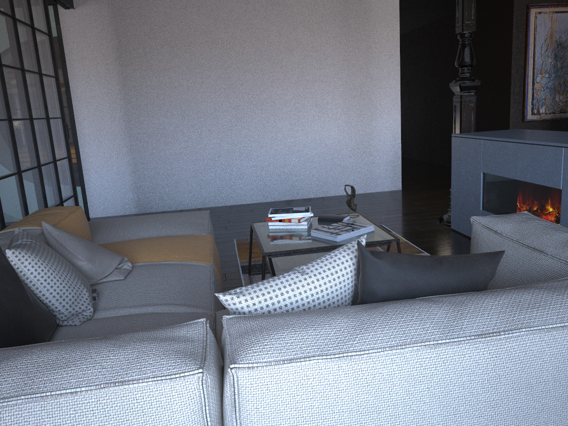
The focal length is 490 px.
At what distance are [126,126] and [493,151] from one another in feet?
13.4

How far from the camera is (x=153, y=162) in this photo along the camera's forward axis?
5.93 metres

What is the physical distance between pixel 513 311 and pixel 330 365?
463 mm

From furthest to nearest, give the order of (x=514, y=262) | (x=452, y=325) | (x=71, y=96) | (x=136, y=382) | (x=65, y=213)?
(x=71, y=96) > (x=65, y=213) > (x=514, y=262) > (x=452, y=325) > (x=136, y=382)

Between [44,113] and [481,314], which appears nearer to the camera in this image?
[481,314]

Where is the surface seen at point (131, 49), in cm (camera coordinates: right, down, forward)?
(-174, -191, 564)

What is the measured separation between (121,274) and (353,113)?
4492 mm

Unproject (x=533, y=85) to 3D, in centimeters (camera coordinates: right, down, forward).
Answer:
(324, -170, 639)

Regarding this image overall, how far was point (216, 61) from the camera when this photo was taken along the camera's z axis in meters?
5.80

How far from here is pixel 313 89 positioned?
19.8ft

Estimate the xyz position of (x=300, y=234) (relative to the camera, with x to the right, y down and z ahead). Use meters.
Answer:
(0.10, 0.11, 2.93)

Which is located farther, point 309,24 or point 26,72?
point 309,24

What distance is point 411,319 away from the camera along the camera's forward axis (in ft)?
3.71

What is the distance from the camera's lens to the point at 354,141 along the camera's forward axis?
6245 mm

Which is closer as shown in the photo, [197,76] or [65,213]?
[65,213]

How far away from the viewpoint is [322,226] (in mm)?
3084

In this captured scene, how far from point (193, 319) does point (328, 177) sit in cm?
458

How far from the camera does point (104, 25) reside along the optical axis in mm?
5542

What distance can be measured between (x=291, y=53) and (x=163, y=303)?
4566 millimetres

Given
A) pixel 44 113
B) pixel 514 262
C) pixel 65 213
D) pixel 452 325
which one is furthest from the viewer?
pixel 44 113

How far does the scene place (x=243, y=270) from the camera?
142 inches

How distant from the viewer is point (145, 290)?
2.12m

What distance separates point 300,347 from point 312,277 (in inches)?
12.4
